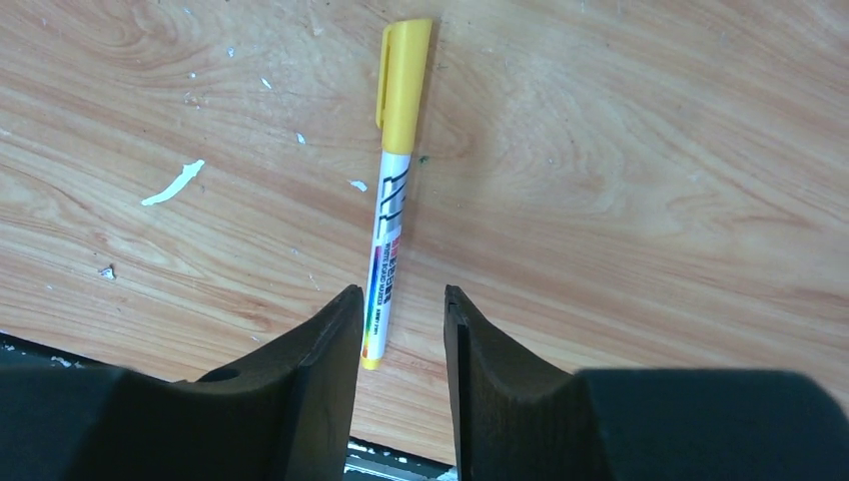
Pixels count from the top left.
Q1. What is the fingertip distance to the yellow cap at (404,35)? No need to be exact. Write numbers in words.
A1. eighty-two millimetres

